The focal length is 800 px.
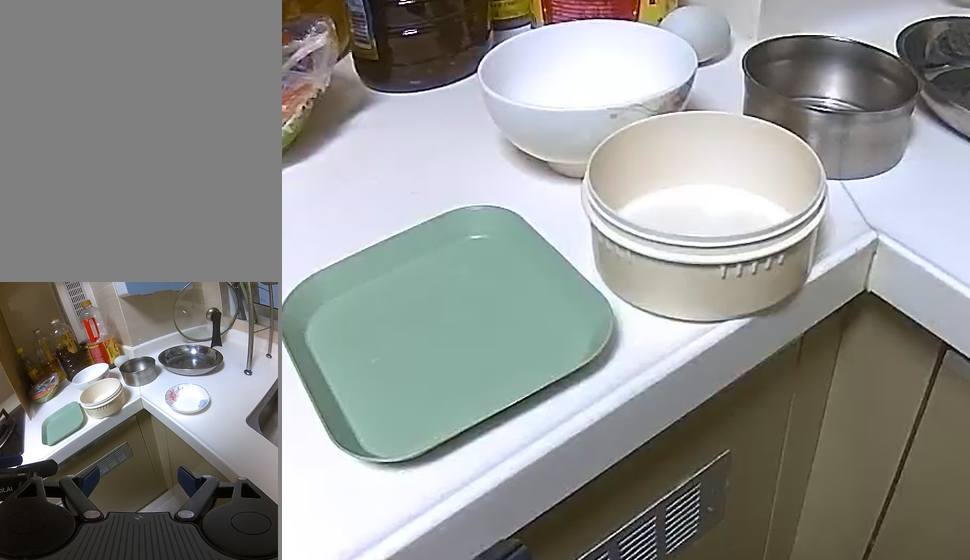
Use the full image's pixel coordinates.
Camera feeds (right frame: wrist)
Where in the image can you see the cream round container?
[706, 217]

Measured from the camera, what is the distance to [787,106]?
0.436m

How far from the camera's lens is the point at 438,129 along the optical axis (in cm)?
51.7

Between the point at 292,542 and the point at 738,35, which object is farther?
the point at 738,35

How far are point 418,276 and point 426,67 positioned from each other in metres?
0.223

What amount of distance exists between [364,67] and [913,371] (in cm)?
44.3

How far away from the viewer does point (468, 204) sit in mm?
450

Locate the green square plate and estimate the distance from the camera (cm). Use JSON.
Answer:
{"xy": [446, 331], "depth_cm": 36.5}

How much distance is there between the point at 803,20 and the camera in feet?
1.983

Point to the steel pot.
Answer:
(831,102)

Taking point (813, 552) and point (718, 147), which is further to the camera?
point (813, 552)

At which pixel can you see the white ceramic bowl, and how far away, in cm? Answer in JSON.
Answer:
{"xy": [586, 86], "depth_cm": 48.8}

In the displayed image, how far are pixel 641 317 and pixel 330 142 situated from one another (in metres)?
0.279

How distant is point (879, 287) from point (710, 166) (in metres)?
0.115

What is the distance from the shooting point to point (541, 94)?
0.477 m

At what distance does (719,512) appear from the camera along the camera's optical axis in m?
0.522

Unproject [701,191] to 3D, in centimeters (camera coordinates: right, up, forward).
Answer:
(4.2, 5.0, 44.3)

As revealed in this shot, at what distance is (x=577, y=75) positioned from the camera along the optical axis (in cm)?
48.5

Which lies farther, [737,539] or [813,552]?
[813,552]

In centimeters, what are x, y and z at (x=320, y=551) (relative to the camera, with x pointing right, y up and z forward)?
(-12.3, -10.1, 28.1)

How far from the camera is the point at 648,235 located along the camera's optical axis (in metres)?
0.337
